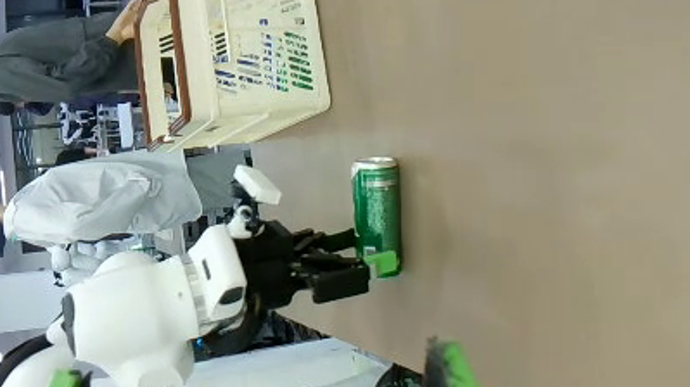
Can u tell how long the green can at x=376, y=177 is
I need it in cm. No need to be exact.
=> 13 cm
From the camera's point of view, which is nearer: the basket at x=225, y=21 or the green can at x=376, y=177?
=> The green can
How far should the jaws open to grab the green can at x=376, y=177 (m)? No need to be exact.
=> 0.05 m
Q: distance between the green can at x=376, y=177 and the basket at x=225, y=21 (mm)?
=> 295 mm
